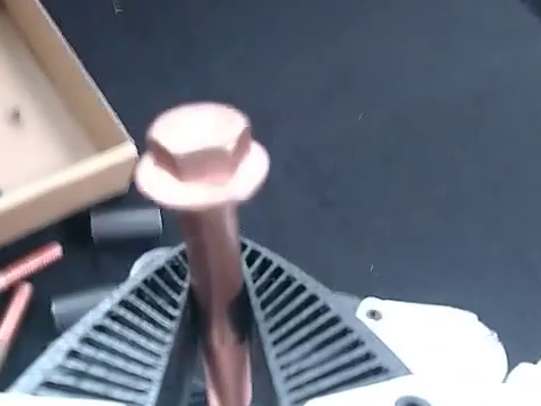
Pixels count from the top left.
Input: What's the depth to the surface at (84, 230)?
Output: The distance between the lens and the surface at (84, 230) is 26.5 cm.
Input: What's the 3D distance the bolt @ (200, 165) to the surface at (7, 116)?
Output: A straight line from the bolt @ (200, 165) to the surface at (7, 116) would be 24.7 cm long.
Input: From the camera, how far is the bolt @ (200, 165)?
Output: Measured from the camera, the bolt @ (200, 165) is 8.0 cm away.
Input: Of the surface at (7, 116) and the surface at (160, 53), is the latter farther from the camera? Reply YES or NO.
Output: YES
